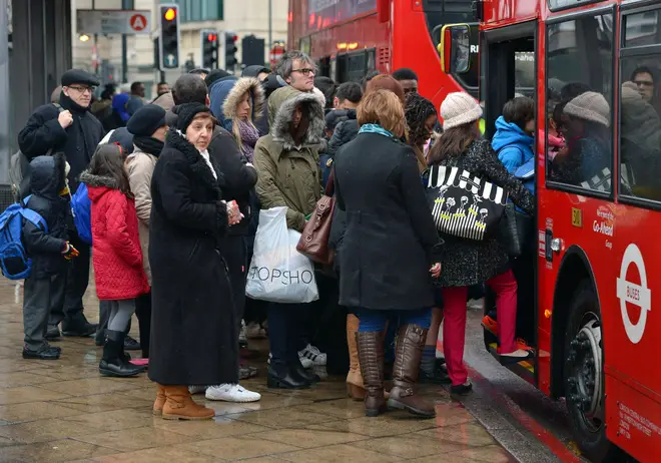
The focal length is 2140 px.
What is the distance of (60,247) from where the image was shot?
1521 centimetres

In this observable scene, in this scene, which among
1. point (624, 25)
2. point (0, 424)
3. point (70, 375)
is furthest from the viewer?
point (70, 375)

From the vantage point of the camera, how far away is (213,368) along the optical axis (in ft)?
40.1

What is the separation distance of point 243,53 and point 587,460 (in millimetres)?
32709

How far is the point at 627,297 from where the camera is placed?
9.95 m

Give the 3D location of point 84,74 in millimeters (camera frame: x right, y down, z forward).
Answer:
(-1992, -1270, 17336)

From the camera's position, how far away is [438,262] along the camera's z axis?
1255cm

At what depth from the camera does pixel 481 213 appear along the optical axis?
12.9 meters

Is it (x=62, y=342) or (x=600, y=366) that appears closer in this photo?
(x=600, y=366)

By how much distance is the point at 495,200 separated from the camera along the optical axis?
12949 millimetres

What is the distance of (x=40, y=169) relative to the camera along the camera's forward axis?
15399mm

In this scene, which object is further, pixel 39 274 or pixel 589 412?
pixel 39 274

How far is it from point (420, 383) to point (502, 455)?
3.39 m

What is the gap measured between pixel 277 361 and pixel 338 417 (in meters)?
1.52

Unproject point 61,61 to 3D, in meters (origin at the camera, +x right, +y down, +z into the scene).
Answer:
(-4.83, -3.05, 38.45)

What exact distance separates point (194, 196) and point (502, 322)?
8.58 ft

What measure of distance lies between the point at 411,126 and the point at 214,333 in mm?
2524

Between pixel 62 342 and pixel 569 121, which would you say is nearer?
pixel 569 121

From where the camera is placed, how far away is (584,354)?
37.1 ft

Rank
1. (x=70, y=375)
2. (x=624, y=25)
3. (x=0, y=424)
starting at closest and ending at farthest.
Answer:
1. (x=624, y=25)
2. (x=0, y=424)
3. (x=70, y=375)

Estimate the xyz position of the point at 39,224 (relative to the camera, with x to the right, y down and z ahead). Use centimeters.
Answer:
(-207, -5, 1522)

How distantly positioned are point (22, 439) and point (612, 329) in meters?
3.31

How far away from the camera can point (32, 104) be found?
34297mm
